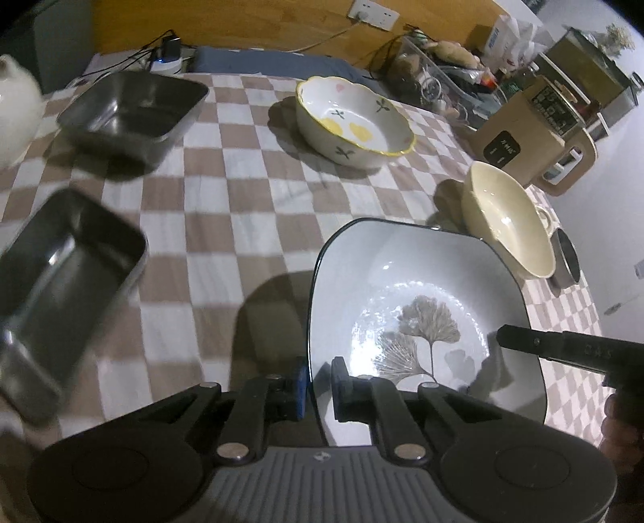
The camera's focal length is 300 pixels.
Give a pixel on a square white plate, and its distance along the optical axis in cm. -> (419, 290), 21.0 cm
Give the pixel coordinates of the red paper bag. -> No red paper bag in view, so I can't say.
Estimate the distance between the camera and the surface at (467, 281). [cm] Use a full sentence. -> From the lens, the surface at (467, 281) is about 21.6 cm away.
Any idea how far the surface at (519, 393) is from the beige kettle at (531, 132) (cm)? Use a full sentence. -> The straight-line distance between the surface at (519, 393) and the beige kettle at (531, 132) is 43.4 cm.
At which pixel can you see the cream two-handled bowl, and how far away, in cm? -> (506, 219), 39.1 cm
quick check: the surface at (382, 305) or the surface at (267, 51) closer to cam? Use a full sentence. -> Between the surface at (382, 305) and the surface at (267, 51), the one that comes first in depth is the surface at (382, 305).
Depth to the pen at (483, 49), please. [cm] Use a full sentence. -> I can't see the pen here.
